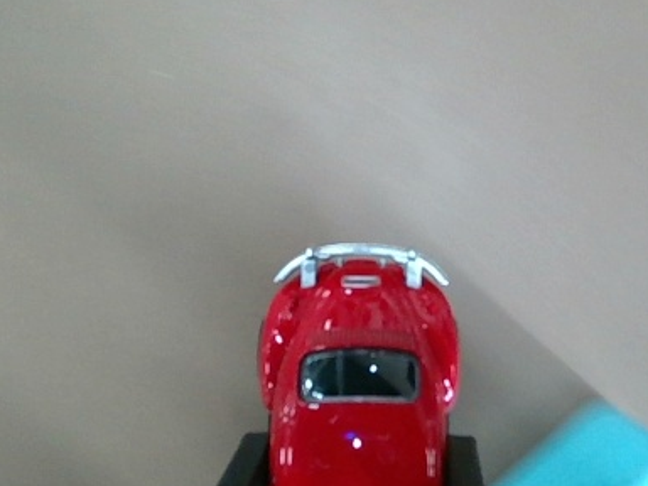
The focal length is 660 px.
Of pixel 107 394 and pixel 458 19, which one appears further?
pixel 107 394

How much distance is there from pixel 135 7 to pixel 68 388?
194 mm

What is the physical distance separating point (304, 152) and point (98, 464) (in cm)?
19.1

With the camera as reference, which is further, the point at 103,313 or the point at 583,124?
the point at 103,313

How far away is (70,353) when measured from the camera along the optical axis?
1.138 ft

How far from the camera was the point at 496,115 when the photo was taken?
1.054 feet

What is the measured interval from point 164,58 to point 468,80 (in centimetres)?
15.1

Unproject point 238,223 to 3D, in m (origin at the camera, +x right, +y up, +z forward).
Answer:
(-0.042, 0.010, 0.335)

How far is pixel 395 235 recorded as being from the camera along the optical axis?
330 mm

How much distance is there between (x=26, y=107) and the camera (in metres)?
0.339

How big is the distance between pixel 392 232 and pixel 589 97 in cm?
12.2

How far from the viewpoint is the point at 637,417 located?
32.8cm

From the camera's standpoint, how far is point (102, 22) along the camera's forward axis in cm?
33.3

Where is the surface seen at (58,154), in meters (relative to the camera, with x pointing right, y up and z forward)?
(-0.130, 0.044, 0.339)

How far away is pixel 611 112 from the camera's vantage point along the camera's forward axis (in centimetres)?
31.7

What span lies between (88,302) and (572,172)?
25.4cm

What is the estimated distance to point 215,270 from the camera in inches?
13.31

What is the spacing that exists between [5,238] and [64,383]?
0.078 m

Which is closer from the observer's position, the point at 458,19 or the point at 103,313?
the point at 458,19

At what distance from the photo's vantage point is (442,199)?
0.327 meters

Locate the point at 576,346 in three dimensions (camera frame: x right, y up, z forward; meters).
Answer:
(0.131, -0.054, 0.327)
